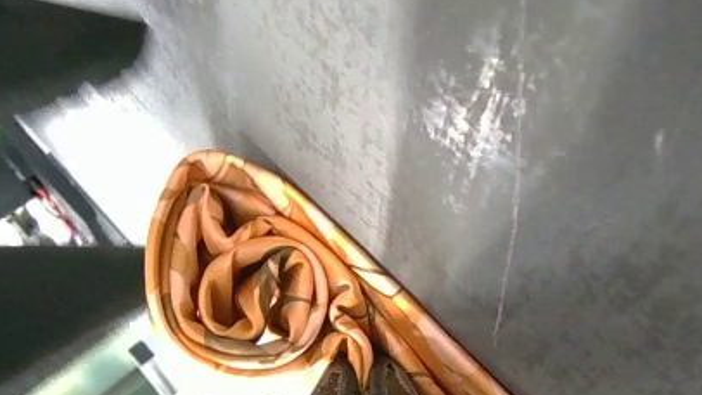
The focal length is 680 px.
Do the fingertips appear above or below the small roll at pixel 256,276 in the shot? Below.
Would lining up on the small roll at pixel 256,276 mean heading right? No.
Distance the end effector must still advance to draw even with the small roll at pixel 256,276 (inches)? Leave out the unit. 0.3
